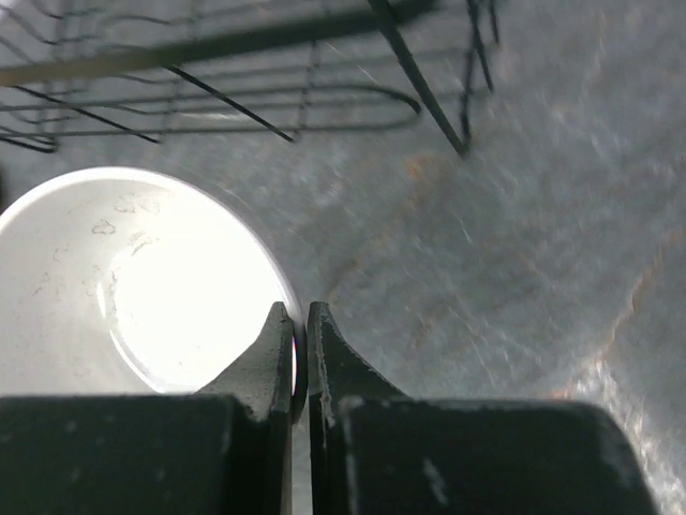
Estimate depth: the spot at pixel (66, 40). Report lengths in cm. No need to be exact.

about 44cm

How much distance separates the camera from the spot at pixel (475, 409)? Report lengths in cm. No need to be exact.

about 3cm

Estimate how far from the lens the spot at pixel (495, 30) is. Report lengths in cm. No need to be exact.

about 28cm

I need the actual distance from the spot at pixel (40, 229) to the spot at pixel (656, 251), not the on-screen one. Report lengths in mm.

about 263mm

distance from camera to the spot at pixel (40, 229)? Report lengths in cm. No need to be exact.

about 14cm

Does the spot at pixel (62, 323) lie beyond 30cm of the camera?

no

